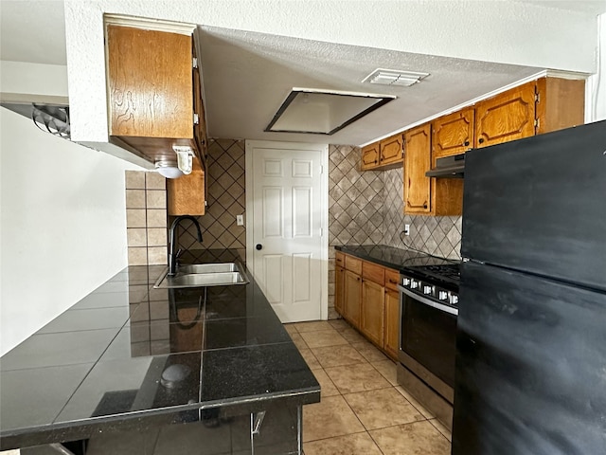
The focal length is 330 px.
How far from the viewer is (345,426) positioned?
208cm

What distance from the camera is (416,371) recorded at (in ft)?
7.64

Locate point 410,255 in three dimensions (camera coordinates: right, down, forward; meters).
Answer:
(1.03, 0.27, 3.17)

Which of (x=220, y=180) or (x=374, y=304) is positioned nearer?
(x=374, y=304)

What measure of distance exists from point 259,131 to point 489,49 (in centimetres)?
212

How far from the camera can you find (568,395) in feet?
3.57

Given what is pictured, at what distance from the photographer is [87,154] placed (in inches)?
95.0

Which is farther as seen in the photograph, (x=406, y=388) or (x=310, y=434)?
(x=406, y=388)

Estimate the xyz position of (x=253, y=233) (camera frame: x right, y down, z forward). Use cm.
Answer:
(-56, 7, 373)

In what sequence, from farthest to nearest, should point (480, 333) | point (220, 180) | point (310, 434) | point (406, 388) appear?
point (220, 180) > point (406, 388) > point (310, 434) > point (480, 333)

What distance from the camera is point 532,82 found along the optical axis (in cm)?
181

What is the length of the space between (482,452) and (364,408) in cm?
95

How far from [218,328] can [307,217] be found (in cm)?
273

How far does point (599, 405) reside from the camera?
3.28 ft

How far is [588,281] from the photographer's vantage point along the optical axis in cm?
104

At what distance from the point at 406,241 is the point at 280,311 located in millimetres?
1636

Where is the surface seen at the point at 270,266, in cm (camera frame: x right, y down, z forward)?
(-38, 45, 382)

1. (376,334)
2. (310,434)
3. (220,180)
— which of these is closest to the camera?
(310,434)

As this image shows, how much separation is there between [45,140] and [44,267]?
0.90 metres

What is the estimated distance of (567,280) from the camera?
1.10 m

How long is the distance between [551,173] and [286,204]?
9.47 feet

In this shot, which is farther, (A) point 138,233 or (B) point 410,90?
(A) point 138,233

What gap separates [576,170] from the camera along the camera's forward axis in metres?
1.08
